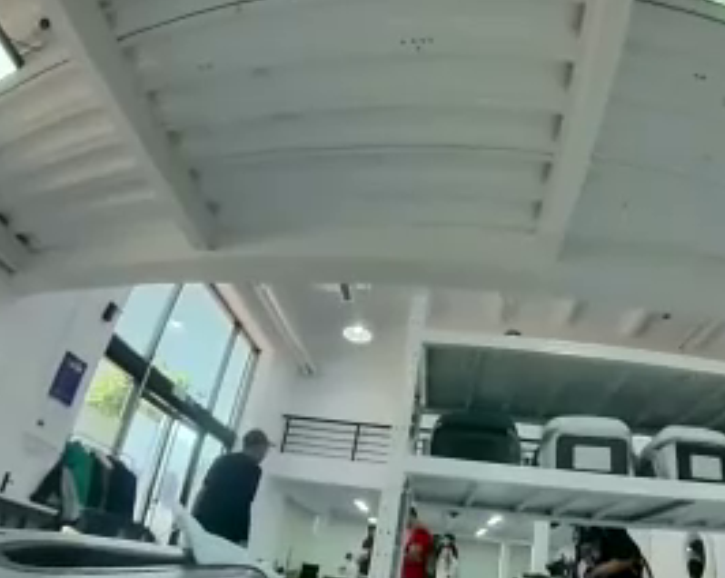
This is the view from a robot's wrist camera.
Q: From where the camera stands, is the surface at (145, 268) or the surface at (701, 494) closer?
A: surface at (701, 494)
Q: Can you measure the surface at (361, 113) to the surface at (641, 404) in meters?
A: 1.69
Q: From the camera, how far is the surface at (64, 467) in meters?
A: 3.05
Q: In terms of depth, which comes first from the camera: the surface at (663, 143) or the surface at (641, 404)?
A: surface at (641, 404)
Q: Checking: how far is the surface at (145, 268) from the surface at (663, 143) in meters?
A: 2.90
